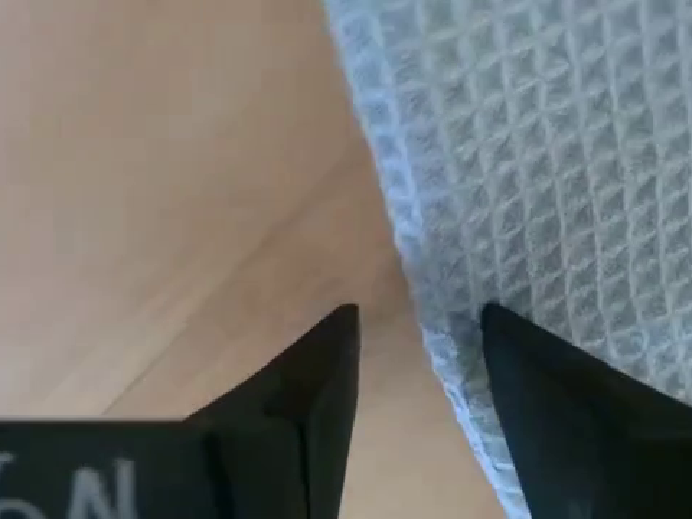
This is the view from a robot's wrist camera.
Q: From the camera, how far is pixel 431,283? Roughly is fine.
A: 101 mm
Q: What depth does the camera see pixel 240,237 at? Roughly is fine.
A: 103 mm
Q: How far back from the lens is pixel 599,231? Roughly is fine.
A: 99 mm
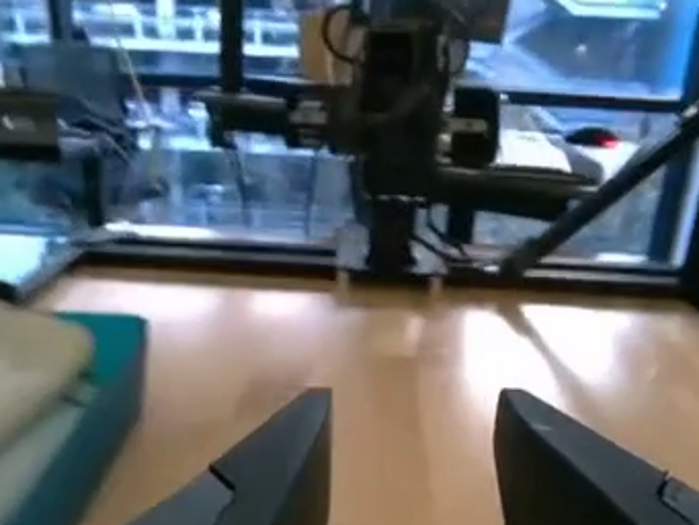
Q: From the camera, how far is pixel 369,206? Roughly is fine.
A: 754 mm
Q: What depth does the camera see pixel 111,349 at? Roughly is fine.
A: 471 mm
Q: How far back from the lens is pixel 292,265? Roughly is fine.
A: 781 mm
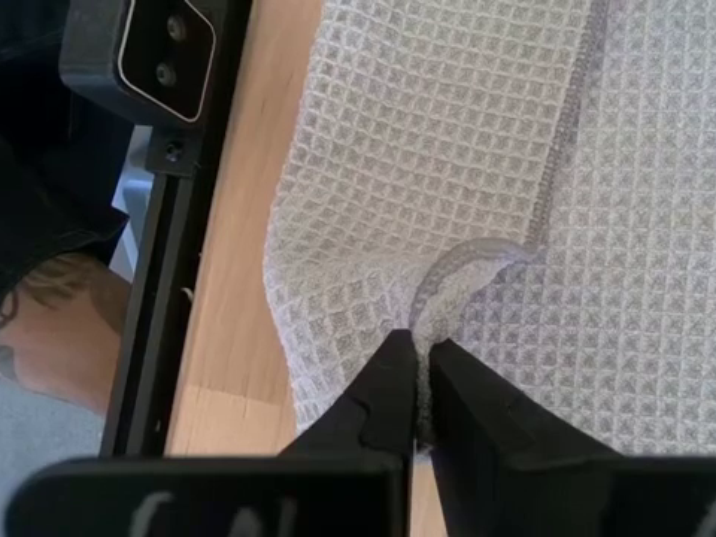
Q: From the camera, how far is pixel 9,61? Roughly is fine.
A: 541 mm
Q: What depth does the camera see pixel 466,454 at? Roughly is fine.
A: 78 mm
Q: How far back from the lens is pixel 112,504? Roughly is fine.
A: 39 mm
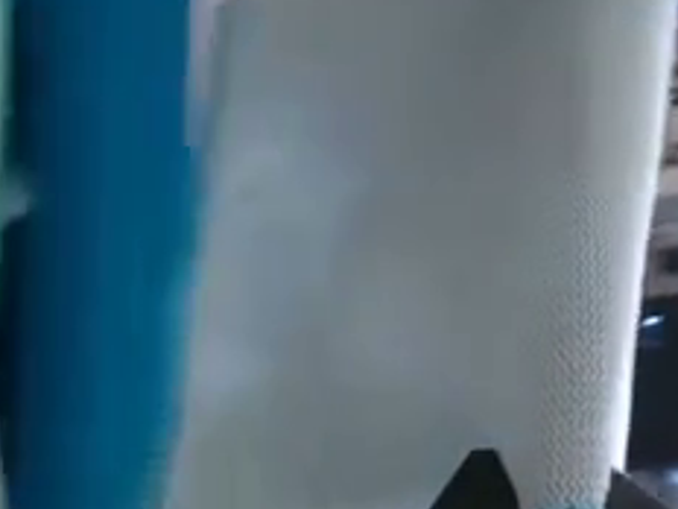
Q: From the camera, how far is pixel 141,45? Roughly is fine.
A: 237 mm
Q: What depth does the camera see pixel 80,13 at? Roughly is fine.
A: 242 mm
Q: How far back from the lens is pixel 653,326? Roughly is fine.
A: 2670 mm
